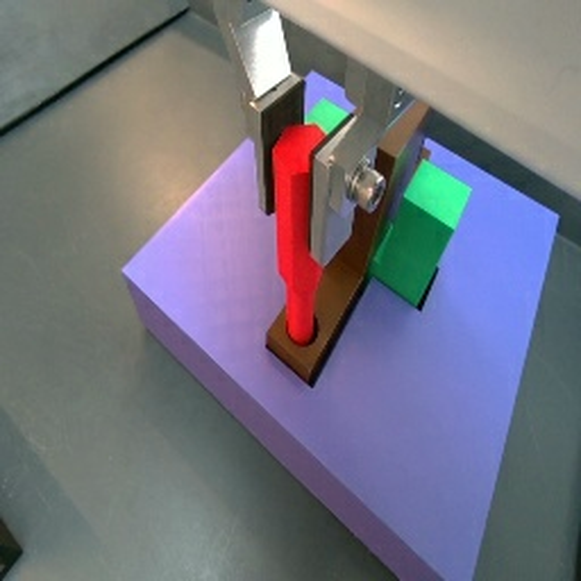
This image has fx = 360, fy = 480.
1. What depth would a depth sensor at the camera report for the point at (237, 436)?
Approximately 238 mm.
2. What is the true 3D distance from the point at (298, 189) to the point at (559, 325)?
Approximately 283 mm.
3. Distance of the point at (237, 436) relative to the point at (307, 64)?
Approximately 339 mm.
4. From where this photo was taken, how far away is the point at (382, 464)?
Approximately 183 mm.
